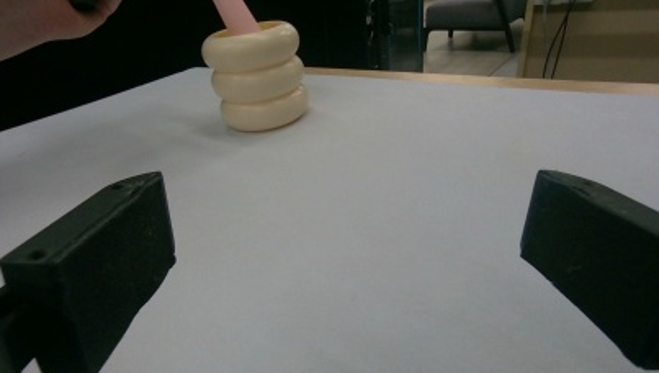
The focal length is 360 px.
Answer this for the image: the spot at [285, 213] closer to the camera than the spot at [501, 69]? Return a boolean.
true
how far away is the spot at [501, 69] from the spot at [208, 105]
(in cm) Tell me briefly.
About 274.0 centimeters, straight-line.
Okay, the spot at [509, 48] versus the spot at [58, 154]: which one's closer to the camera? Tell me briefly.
The spot at [58, 154], it seems.
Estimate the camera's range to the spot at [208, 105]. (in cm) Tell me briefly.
50.2 centimeters.
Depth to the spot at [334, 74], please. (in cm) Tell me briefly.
Around 59.5 centimeters.
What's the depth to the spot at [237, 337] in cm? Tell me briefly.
Somewhere near 17.1 centimeters.
